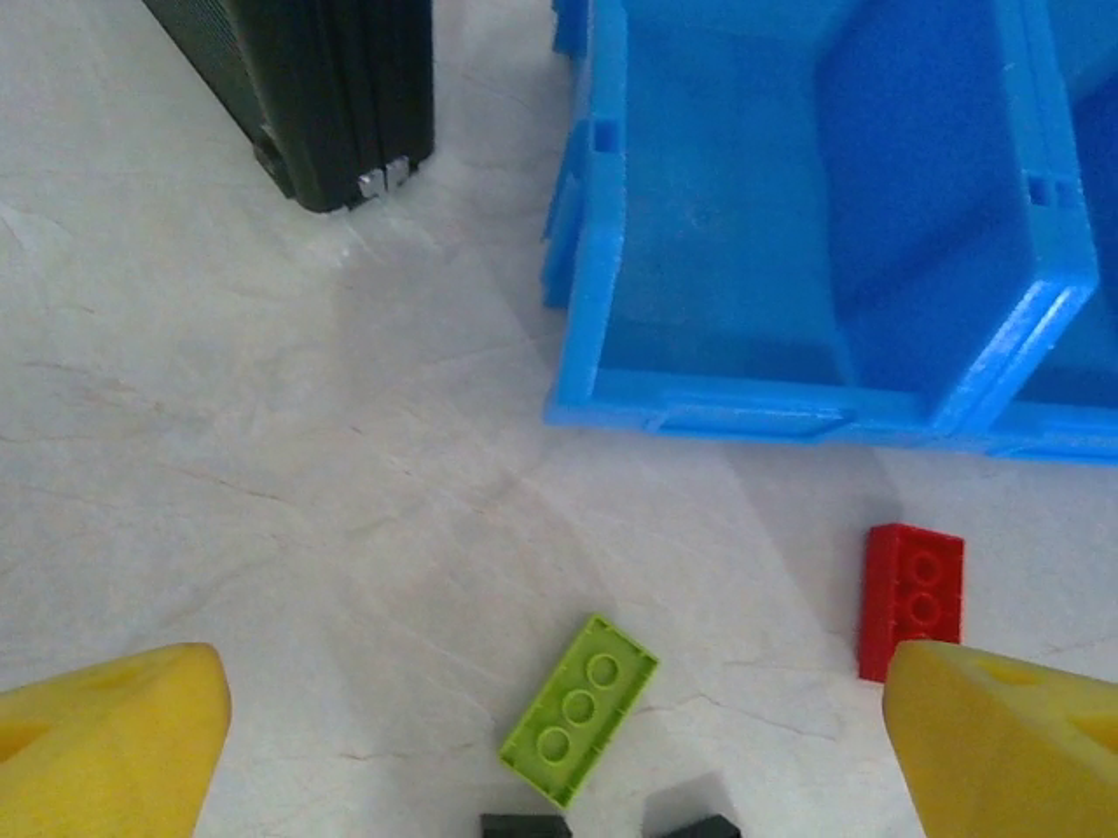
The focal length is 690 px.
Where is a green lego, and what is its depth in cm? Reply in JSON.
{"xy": [591, 690], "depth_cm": 26.2}
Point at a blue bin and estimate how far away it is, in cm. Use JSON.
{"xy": [821, 227], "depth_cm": 33.3}
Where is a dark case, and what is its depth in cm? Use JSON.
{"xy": [324, 79], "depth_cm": 21.5}
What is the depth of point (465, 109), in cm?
32.3
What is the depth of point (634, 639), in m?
0.28
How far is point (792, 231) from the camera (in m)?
0.33
